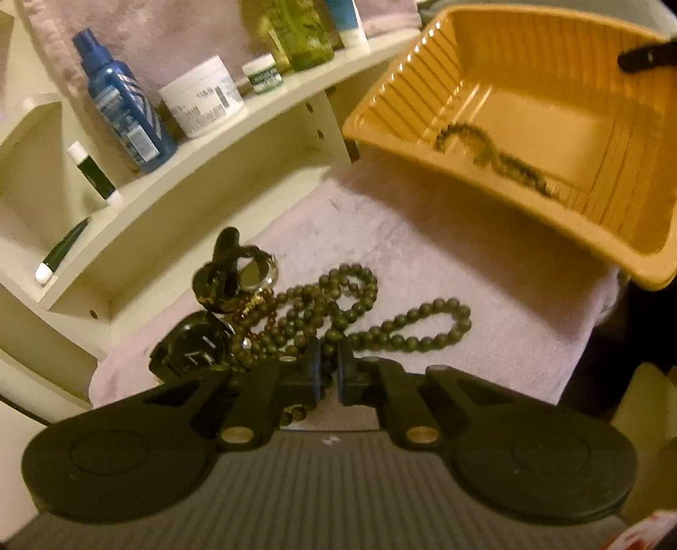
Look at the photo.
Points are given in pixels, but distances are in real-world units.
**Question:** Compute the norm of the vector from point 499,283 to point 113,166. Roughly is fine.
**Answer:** About 33 cm

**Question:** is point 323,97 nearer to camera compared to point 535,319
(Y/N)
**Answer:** N

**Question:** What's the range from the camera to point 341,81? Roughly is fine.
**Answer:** About 22 cm

